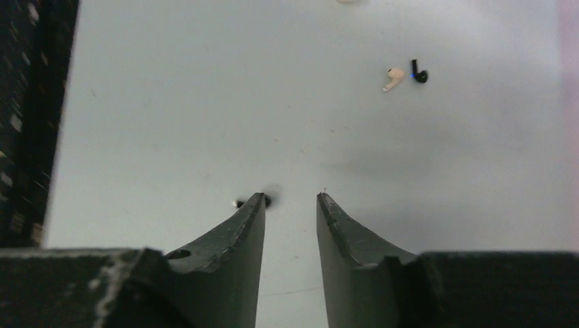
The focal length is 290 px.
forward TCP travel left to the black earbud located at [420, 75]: 223 millimeters
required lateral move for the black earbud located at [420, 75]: right
